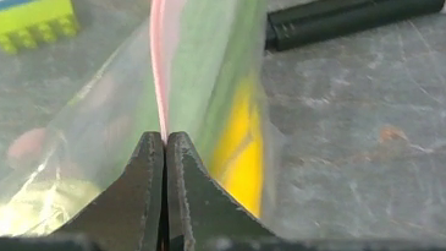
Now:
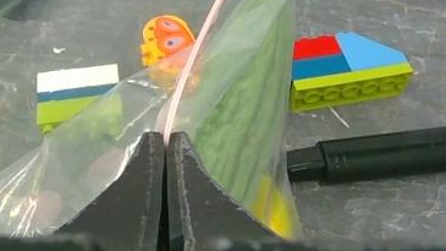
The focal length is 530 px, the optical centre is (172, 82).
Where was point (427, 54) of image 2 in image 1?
out of view
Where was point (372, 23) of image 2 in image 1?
out of view
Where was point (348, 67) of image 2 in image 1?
out of view
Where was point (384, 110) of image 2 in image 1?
out of view
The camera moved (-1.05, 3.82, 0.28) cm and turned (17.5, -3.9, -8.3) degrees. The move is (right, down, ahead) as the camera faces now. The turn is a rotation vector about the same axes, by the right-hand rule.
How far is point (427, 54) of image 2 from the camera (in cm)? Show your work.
Match in image 1: out of view, so can't triangulate
Estimated depth ~ 46.2 cm
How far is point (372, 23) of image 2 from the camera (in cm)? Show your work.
Match in image 1: out of view, so can't triangulate
Estimated depth ~ 48.4 cm
